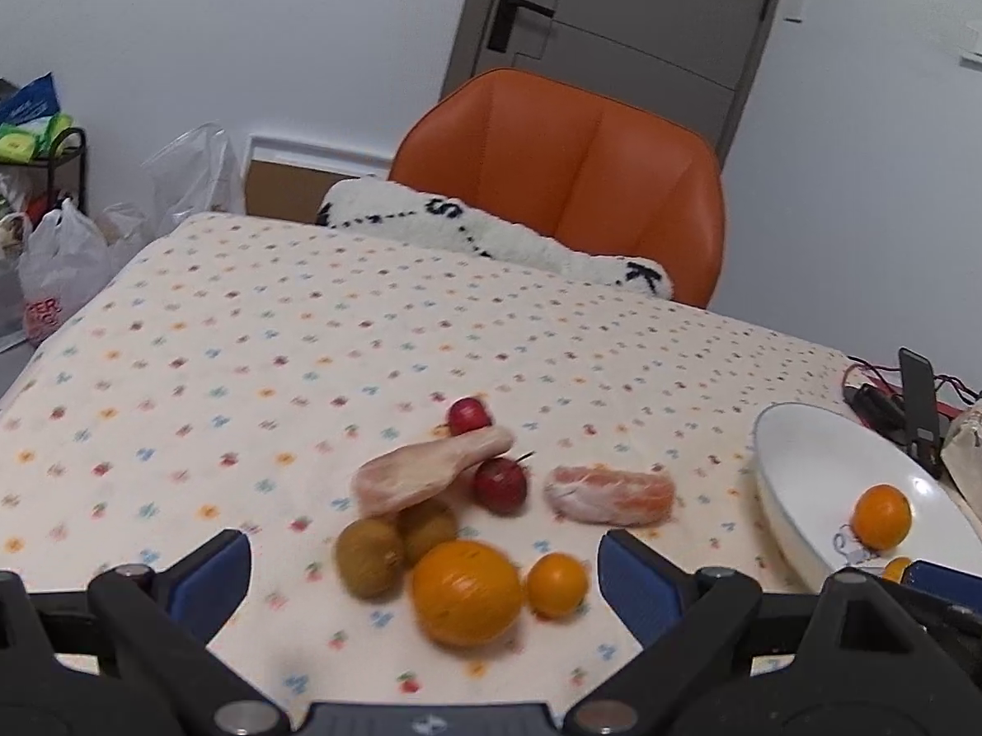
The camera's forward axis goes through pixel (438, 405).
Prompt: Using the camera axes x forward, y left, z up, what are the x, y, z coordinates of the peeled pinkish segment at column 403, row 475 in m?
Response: 0.221, 0.009, -0.030

